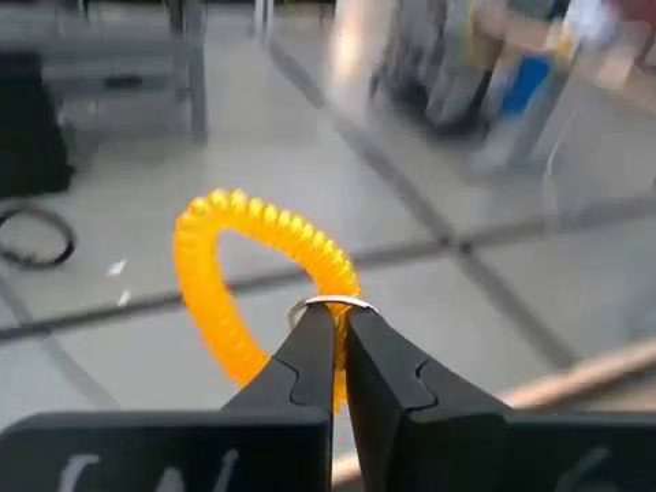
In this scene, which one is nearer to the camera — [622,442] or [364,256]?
[622,442]

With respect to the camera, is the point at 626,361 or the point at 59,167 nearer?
the point at 626,361

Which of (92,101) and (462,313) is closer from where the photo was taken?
(462,313)

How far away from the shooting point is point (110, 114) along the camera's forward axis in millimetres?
2584

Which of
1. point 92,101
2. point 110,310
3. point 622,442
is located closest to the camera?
point 622,442

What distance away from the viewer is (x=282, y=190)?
2.314 meters

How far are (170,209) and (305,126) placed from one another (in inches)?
47.98

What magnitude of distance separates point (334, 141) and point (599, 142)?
6.621ft

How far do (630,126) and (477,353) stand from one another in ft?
9.809

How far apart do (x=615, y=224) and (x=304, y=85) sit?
2.281 meters

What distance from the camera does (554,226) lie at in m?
2.444

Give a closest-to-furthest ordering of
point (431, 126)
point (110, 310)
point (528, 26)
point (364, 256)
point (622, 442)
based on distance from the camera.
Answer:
point (622, 442)
point (110, 310)
point (364, 256)
point (528, 26)
point (431, 126)

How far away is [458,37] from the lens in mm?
2502

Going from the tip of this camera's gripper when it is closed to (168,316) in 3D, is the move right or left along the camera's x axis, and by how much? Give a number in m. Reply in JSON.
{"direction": "left", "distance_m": 0.585}

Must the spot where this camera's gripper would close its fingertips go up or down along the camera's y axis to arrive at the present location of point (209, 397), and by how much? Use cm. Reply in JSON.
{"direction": "down", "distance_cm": 45.4}

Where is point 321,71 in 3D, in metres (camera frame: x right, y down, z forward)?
(-0.058, -1.451, 3.694)

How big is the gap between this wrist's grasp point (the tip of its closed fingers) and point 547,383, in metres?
0.510

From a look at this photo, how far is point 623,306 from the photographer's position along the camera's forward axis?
201.2 centimetres

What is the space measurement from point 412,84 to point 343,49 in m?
1.366

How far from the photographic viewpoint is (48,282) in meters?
1.598

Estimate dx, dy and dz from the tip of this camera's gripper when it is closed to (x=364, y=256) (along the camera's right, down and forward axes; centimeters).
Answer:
(15.6, 2.6, 190.0)

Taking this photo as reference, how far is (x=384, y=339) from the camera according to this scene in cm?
8.3

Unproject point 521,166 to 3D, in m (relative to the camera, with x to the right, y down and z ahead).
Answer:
(1.186, -0.493, 2.808)

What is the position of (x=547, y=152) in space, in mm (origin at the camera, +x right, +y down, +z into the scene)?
(1491, -639, 3117)

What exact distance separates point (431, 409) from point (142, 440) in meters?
0.038

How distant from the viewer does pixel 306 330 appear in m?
0.088

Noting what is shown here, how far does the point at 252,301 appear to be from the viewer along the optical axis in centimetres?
171.0
